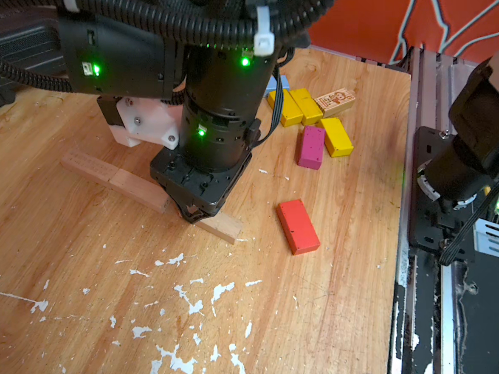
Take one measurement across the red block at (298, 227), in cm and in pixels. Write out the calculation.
Physical size ≈ 6.2 cm
Edges: (287, 202), (308, 251)
Size in the image = √((308 − 287)² + (251 − 202)²) = 53 px
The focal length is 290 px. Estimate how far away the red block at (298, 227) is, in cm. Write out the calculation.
Depth = focal length × physical size / size in the image = 290 × 6.2 / 53 = 33.9 cm
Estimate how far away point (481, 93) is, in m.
0.277
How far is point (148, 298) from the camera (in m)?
0.304
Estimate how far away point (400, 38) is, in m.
0.545
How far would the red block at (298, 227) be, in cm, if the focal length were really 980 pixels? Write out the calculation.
Depth = focal length × physical size / size in the image = 980 × 6.2 / 53 = 114.6 cm
